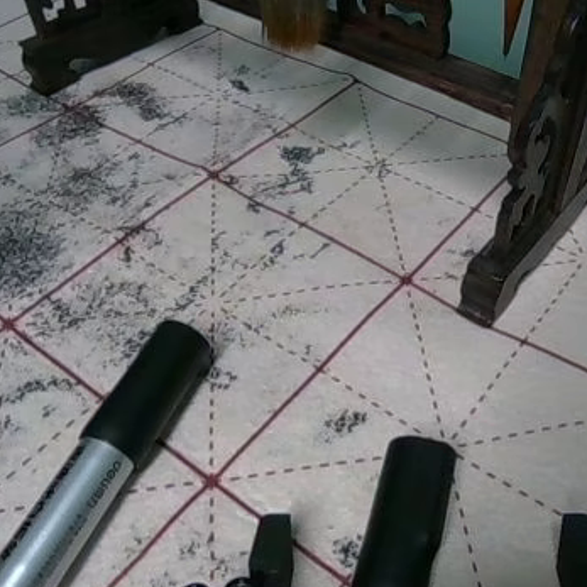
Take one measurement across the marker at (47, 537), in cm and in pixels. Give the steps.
Actual size ≈ 1.7 cm
Endpoints: (24, 521), (76, 558)
Size in pixels = √((76 − 24)² + (558 − 521)²) = 64 px
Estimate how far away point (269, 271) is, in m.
0.253
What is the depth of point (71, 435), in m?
0.208
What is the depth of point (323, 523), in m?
0.190
